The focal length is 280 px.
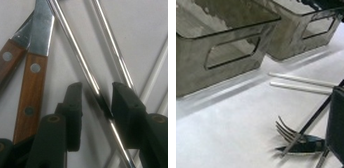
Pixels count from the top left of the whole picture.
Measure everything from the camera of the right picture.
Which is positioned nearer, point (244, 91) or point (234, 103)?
point (234, 103)

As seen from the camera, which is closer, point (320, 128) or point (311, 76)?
point (320, 128)

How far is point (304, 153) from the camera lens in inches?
10.94

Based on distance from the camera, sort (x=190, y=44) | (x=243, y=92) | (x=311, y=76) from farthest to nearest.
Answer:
(x=311, y=76)
(x=243, y=92)
(x=190, y=44)

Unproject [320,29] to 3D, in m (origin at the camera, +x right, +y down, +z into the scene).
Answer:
(0.091, -0.084, 0.451)

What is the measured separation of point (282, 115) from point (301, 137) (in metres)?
0.035

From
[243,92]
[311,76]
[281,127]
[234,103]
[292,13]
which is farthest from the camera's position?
[311,76]

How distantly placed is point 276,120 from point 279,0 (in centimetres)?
32.1

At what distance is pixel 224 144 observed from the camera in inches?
10.28

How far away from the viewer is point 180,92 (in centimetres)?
28.3

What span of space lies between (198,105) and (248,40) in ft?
0.353

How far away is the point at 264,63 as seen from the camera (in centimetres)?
40.2

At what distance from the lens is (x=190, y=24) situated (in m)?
0.423

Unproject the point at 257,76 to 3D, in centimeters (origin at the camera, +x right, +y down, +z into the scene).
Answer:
(-0.5, -1.0, 37.1)

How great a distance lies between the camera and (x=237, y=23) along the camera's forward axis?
1.298 ft

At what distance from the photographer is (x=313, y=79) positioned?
0.409 metres

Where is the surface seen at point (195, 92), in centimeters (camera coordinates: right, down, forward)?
(-7.3, 1.0, 30.5)

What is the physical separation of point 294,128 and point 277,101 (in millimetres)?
42

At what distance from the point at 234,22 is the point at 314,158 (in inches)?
8.56

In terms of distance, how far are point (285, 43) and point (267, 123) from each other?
0.460 ft

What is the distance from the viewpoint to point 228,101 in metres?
0.312

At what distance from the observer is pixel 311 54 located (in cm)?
46.6
